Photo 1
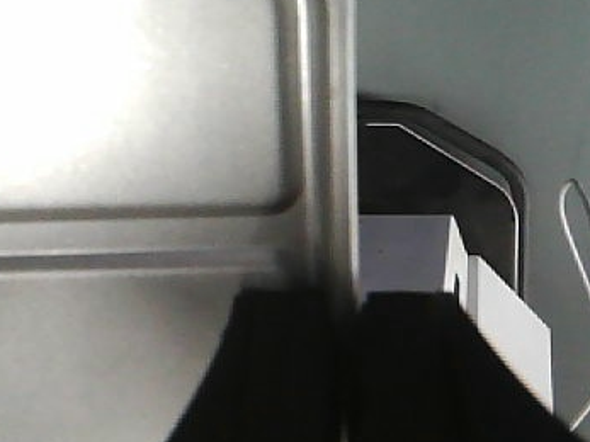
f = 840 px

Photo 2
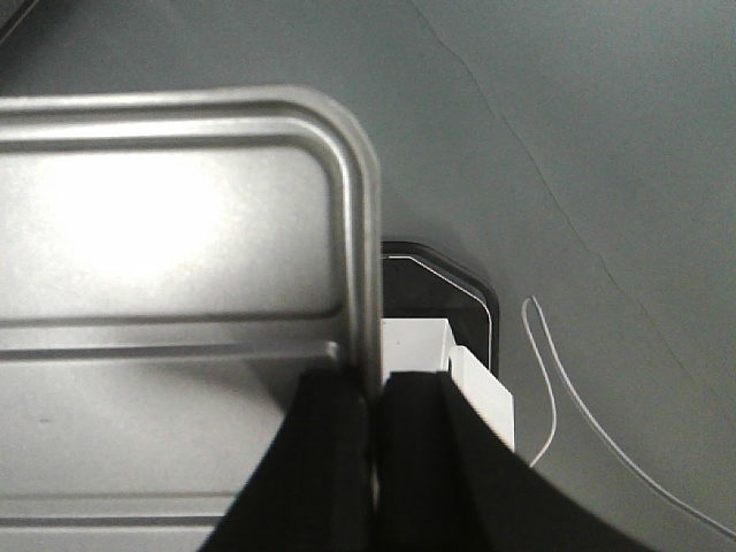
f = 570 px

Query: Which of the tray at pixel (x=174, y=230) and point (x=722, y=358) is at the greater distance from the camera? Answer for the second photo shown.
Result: Point (x=722, y=358).
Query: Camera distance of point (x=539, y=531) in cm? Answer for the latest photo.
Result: The depth is 6.3 centimeters.
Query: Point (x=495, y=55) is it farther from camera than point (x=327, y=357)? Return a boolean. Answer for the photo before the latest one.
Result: True
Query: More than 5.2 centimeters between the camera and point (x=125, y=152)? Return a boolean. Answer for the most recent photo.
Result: True
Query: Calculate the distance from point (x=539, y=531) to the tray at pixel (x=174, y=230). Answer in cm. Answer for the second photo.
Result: My estimate is 8.6 centimeters.
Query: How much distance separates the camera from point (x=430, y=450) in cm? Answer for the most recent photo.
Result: Estimated at 8.8 centimeters.
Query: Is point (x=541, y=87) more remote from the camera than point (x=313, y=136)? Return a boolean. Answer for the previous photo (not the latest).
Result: True
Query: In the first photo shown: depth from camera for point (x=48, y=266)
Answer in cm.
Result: Roughly 13.3 centimeters.
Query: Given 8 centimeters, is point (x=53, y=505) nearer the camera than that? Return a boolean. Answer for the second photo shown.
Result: False
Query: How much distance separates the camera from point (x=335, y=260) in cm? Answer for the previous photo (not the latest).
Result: It's about 12.5 centimeters away.
